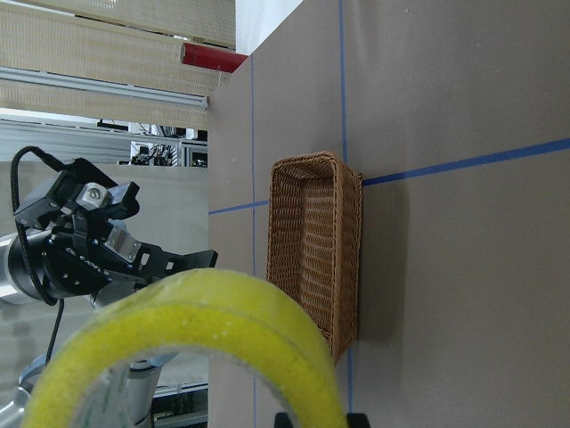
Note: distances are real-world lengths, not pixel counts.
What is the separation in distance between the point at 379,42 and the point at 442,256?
1.114 ft

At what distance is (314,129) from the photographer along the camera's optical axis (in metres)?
0.794

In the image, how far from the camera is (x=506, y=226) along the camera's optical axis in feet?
1.448

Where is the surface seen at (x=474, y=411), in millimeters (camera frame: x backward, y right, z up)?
(-472, 218, -229)

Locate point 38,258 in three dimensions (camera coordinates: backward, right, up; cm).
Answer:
(-37.7, -22.6, -4.2)

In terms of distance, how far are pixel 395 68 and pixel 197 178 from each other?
1.514m

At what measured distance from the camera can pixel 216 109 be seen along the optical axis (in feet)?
4.419

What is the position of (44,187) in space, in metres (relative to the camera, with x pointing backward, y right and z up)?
(-0.352, -0.206, 0.021)

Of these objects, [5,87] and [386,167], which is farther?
[5,87]

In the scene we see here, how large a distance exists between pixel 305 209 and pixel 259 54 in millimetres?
475

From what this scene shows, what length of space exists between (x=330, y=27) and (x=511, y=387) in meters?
0.633

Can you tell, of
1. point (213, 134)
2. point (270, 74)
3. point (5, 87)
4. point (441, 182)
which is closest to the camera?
point (441, 182)

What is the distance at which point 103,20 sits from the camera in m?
1.668

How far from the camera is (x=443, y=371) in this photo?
512 millimetres

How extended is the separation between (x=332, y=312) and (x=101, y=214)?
374 millimetres

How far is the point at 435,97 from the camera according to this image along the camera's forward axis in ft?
1.746

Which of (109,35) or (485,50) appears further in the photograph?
(109,35)

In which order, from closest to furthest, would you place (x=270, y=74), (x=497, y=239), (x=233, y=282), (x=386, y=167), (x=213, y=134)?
1. (x=233, y=282)
2. (x=497, y=239)
3. (x=386, y=167)
4. (x=270, y=74)
5. (x=213, y=134)

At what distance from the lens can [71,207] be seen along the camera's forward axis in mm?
345

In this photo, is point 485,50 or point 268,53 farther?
point 268,53

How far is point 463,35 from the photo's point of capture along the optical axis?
1.619 ft

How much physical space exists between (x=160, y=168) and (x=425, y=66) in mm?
1577

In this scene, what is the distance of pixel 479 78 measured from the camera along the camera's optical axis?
0.474 m
